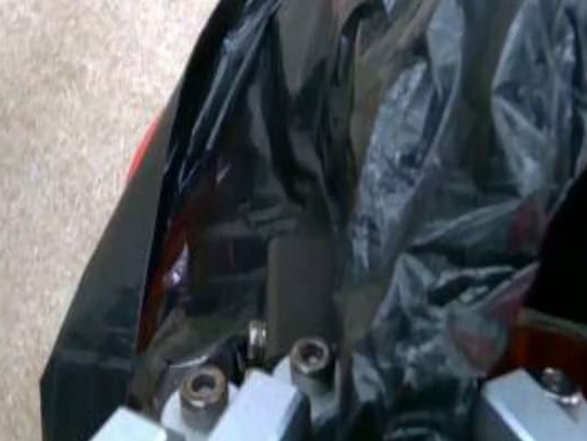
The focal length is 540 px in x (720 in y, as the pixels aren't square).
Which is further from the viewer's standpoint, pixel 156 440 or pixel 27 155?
pixel 27 155

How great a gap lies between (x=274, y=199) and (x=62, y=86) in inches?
14.17

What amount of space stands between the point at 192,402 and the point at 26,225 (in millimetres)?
335

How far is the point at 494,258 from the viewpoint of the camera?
0.284 feet

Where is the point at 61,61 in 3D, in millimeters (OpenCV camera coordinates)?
(-188, -96, 437)

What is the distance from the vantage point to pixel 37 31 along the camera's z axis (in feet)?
1.422

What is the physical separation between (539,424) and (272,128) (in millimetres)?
76

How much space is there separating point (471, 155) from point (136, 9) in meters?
0.458

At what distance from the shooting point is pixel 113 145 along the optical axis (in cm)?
43.9

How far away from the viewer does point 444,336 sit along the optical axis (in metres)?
0.086

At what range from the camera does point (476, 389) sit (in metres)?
0.093

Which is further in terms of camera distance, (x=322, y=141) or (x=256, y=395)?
(x=322, y=141)

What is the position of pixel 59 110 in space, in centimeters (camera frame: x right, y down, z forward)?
(-18.4, -6.5, 42.3)

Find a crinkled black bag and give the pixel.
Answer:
[445, 46]

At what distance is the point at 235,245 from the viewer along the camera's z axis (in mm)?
132

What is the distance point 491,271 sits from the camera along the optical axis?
0.287 ft

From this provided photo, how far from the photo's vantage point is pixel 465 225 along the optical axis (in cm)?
8.6
